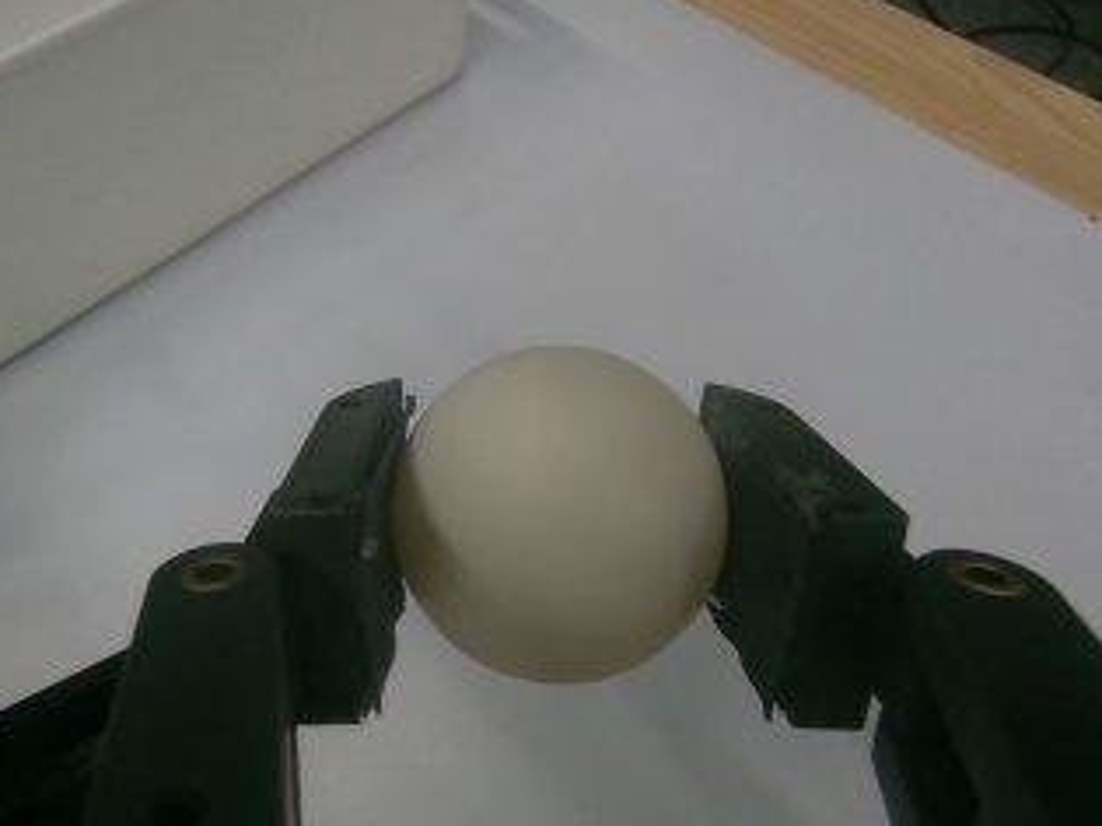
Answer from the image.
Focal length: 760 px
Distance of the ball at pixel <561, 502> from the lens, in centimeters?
8.0
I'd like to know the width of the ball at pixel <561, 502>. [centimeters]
3.8
